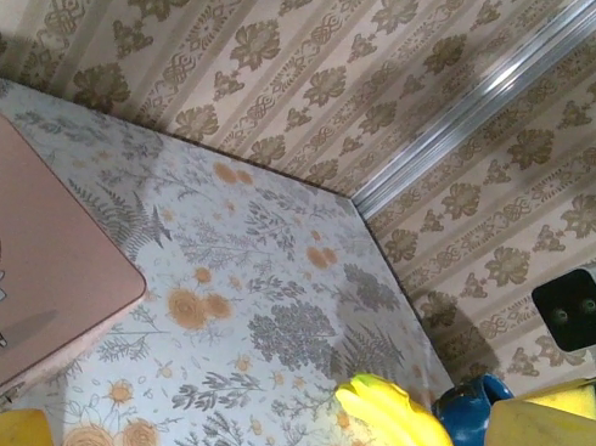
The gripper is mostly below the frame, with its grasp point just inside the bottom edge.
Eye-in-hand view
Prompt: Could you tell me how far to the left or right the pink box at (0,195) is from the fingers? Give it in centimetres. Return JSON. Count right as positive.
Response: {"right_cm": -17}

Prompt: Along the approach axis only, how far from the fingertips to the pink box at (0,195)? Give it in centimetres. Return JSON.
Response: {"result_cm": 21}

